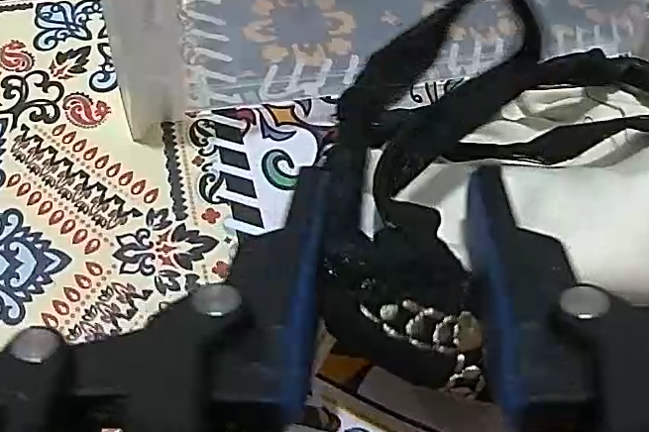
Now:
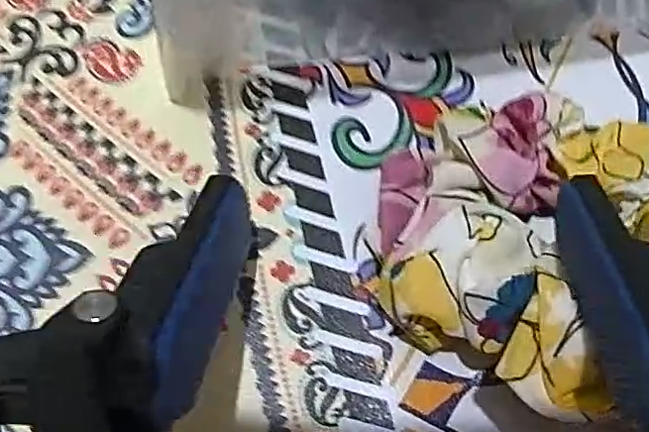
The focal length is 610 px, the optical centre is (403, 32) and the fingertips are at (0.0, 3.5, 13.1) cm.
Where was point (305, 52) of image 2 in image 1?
[242, 98]
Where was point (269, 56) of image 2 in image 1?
[212, 103]
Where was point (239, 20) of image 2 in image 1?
[187, 75]
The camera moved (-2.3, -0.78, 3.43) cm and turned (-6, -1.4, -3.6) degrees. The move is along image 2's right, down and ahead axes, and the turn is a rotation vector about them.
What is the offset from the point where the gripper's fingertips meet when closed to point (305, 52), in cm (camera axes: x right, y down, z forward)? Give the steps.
Match in image 1: (242, 98)
Lens distortion: too large to triangulate
Estimated depth ≈ 15.8 cm
Right of the camera = (x − centre x) × depth / focal length = (305 − 403) × 15.8 / 610 = -2.5 cm
Down from the camera = (y − centre y) × depth / focal length = (52 − 32) × 15.8 / 610 = 0.5 cm
From the fingertips = (right, down, depth) − fingertips = (-2.5, 0.5, 15.8) − (0.0, 3.5, 13.1) = (-2.5, -3.0, 2.7) cm
Between the fingers? no
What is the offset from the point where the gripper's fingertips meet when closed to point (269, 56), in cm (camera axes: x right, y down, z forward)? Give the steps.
Match in image 1: (212, 103)
Lens distortion: too large to triangulate
Estimated depth ≈ 15.4 cm
Right of the camera = (x − centre x) × depth / focal length = (269 − 403) × 15.4 / 610 = -3.4 cm
Down from the camera = (y − centre y) × depth / focal length = (56 − 32) × 15.4 / 610 = 0.6 cm
From the fingertips = (right, down, depth) − fingertips = (-3.4, 0.6, 15.4) − (0.0, 3.5, 13.1) = (-3.4, -2.9, 2.3) cm
Between the fingers? no
